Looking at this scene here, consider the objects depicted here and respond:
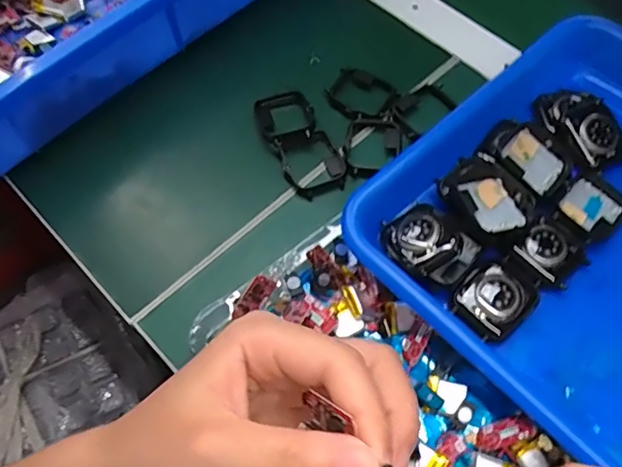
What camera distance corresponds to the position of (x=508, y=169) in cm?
30.5

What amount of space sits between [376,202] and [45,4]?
30.9 centimetres

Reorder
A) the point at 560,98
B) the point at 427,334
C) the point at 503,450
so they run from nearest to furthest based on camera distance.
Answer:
the point at 503,450, the point at 427,334, the point at 560,98

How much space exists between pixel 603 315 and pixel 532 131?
0.116 m

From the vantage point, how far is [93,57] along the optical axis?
1.120 feet

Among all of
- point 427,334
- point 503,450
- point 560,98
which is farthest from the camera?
point 560,98

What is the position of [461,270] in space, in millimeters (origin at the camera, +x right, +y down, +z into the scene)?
(83, 20, 289)

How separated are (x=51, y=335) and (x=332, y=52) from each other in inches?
29.62

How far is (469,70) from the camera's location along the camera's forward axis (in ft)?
1.271

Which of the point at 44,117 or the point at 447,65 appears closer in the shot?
the point at 44,117

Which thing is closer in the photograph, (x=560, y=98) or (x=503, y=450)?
(x=503, y=450)

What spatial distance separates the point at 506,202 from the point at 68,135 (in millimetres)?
303

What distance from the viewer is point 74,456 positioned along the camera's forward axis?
202mm

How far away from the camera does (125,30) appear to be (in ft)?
1.123

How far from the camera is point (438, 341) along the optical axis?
280 millimetres

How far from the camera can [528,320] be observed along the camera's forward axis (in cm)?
27.8

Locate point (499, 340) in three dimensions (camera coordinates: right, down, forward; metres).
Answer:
(0.099, 0.056, 0.273)

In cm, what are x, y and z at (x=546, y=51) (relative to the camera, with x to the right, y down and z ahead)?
(15.4, -11.8, 33.9)

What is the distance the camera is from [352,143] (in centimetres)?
35.9

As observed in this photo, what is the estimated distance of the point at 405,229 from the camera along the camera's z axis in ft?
0.959

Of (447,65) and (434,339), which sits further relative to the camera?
(447,65)

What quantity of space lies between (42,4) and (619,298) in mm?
449

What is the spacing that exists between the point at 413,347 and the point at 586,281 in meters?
0.104
